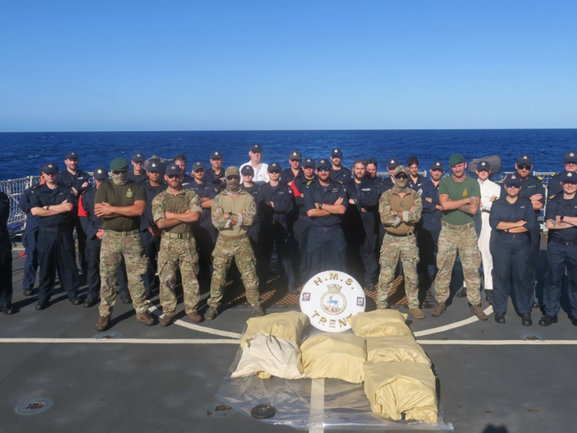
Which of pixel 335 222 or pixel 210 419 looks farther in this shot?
pixel 335 222

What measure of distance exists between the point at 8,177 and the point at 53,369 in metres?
49.0

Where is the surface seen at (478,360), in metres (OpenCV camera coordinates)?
(2.36, 1.79, 6.19)

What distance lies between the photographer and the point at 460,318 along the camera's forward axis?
773cm

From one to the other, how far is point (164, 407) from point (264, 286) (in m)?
4.28

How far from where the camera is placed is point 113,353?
6723 mm

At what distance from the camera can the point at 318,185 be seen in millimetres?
8422

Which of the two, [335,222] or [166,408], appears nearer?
[166,408]

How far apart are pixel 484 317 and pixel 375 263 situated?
2.35 m

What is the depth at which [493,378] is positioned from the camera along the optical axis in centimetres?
569

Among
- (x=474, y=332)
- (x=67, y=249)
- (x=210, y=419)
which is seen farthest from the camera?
(x=67, y=249)

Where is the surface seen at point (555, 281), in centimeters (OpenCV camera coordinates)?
(390, 96, 724)

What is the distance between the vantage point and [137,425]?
500cm

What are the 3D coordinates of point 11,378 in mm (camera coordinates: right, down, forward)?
(-3177, 1868, 6066)

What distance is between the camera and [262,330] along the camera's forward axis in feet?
21.1

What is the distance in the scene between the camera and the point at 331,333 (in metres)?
6.59

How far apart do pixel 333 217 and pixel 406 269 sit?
145 centimetres

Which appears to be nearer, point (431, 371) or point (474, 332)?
point (431, 371)

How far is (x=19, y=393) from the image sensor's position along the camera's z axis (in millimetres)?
5709

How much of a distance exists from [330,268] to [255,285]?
137cm

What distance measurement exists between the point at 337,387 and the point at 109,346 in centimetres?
325

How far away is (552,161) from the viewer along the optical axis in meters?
66.2

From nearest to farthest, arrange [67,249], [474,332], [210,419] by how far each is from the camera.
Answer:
[210,419] → [474,332] → [67,249]
